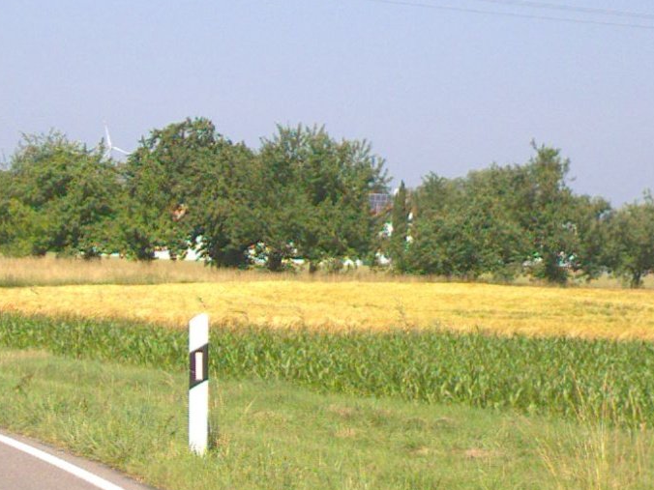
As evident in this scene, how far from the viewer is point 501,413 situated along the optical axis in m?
42.6

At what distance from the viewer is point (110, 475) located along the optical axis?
2148cm

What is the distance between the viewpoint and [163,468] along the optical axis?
21.4 metres

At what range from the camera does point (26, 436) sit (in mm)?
25728

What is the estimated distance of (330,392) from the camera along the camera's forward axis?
1851 inches

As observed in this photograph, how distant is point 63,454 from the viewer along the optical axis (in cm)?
2353

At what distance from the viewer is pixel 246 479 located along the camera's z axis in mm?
19854

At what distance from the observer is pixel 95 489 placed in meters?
20.3
